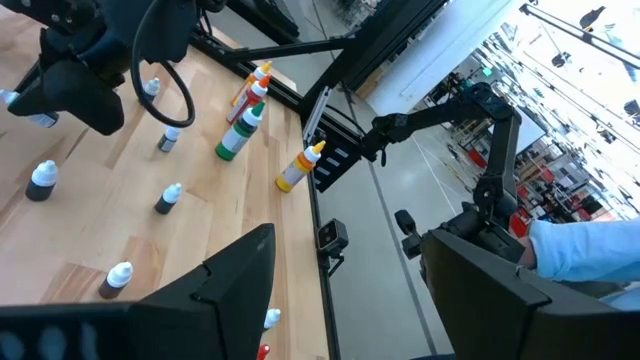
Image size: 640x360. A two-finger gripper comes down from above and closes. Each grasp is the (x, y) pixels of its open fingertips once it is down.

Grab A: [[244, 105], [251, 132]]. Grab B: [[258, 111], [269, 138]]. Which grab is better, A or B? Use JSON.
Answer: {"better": "A", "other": "slips"}

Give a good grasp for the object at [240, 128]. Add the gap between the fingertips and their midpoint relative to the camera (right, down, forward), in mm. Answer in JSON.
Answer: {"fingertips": [[237, 103], [263, 135]], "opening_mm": 67, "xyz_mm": [-109, -97, 489]}

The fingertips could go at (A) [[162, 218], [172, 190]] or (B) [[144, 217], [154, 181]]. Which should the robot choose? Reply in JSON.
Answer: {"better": "A", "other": "slips"}

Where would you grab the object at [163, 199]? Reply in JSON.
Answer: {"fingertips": [[150, 191], [185, 210]]}

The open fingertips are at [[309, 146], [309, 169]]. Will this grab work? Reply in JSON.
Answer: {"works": true}

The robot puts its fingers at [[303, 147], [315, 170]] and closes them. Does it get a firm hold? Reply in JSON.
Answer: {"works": true}

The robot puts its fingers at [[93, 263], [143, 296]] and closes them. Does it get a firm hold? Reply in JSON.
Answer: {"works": true}

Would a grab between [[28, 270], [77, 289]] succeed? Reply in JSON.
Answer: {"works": false, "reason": "misses"}

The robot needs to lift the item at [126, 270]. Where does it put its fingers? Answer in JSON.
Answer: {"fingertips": [[91, 277], [135, 293]]}

